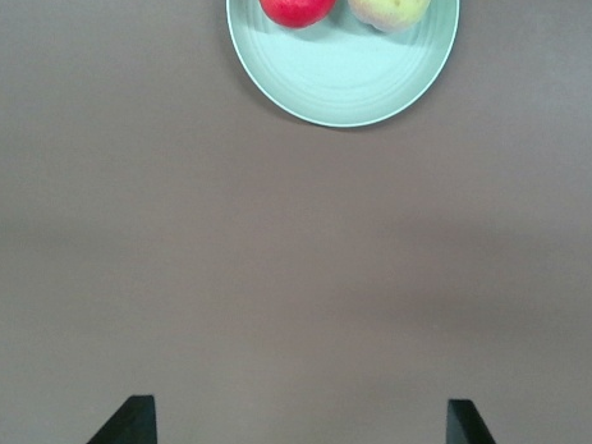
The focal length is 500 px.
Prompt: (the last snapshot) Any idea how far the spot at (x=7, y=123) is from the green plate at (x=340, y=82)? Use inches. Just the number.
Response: 13.8

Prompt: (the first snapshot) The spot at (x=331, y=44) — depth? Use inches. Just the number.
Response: 19.8

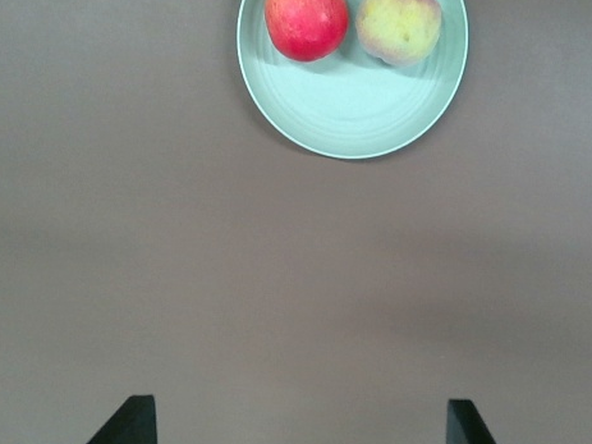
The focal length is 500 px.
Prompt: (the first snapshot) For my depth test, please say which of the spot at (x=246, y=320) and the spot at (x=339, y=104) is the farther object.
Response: spot at (x=246, y=320)

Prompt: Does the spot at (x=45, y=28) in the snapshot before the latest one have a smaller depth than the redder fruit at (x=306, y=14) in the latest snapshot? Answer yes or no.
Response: No

